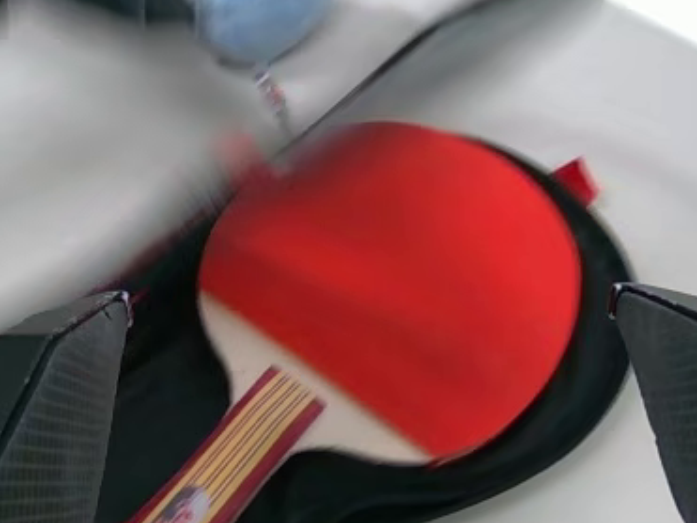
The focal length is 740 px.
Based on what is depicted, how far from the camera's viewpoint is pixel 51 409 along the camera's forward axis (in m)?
0.073

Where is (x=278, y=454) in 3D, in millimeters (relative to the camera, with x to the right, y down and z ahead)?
(-26, 71, 273)

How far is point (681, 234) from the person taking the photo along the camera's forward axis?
36.9cm

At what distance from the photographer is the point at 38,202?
33.1cm

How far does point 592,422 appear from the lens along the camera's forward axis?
0.981 feet

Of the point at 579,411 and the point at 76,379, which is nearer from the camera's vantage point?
the point at 76,379

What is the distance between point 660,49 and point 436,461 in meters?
0.311

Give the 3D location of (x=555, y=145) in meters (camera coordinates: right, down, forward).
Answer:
(0.107, -0.060, 0.394)

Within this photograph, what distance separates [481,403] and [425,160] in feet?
0.410

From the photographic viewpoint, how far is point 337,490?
26.9 centimetres

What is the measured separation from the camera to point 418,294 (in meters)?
0.322

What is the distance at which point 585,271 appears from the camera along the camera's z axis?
342 millimetres

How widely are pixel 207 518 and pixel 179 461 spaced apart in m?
0.025

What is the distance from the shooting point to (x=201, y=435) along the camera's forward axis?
0.907 feet

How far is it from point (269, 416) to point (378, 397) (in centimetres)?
4.4

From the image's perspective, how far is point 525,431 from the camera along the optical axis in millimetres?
293

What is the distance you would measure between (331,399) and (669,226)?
0.632 feet

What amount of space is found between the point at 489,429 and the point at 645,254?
12.8cm

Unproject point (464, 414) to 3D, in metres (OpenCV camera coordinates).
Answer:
(0.045, 0.060, 0.294)

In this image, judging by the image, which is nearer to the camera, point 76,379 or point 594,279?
point 76,379
